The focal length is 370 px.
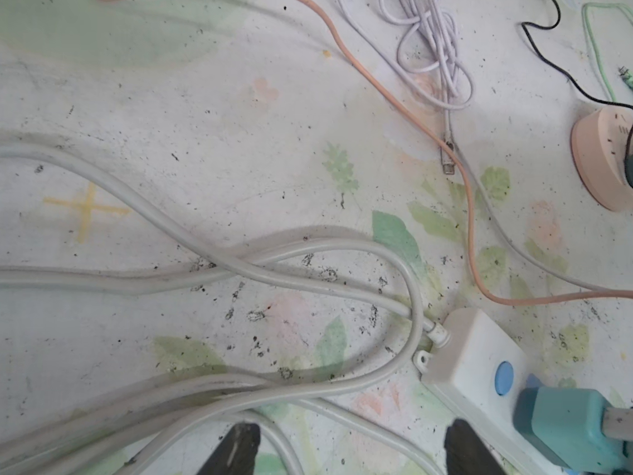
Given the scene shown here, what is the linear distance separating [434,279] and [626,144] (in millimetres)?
250

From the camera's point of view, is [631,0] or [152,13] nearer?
[152,13]

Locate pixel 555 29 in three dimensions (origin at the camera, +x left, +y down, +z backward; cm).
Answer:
(-28.2, -22.8, -41.1)

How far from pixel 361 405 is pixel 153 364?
0.110 meters

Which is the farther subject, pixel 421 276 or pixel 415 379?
pixel 421 276

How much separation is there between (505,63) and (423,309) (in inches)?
10.25

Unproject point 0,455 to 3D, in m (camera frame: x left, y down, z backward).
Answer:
(0.116, 0.076, -0.153)

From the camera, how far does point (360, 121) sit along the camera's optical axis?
265mm

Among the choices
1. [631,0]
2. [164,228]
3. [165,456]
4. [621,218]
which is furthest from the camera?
[631,0]

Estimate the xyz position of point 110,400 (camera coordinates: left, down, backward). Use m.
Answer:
(0.087, 0.066, -0.172)

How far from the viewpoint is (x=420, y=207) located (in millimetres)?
266

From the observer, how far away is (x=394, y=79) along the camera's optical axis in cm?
28.9

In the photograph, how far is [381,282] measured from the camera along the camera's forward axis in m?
0.238

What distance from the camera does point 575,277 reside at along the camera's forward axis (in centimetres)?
31.3

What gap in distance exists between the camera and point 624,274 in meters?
0.341

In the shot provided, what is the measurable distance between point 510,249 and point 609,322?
12.6 cm

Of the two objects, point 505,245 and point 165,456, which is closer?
point 165,456

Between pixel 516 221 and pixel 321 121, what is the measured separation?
0.182 meters

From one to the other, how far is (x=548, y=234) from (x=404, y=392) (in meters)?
0.196

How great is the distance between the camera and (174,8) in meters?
0.234

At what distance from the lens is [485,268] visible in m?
0.274

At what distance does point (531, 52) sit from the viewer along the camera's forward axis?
14.91 inches

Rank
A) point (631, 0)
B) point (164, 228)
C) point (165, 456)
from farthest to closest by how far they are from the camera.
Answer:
1. point (631, 0)
2. point (164, 228)
3. point (165, 456)
